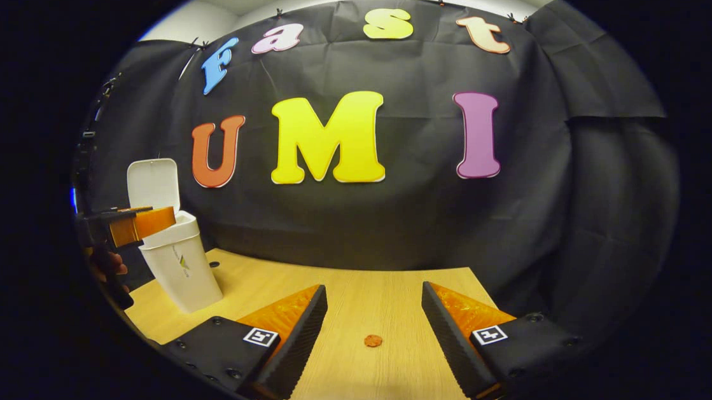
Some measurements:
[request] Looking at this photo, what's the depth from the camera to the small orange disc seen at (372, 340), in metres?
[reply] 0.352
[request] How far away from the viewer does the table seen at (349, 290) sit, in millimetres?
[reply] 573
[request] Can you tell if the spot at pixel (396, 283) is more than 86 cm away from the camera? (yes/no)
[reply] no
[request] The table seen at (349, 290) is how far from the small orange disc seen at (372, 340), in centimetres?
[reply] 23.1
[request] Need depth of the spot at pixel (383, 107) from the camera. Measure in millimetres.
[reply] 538
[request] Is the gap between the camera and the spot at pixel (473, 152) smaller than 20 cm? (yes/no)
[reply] no
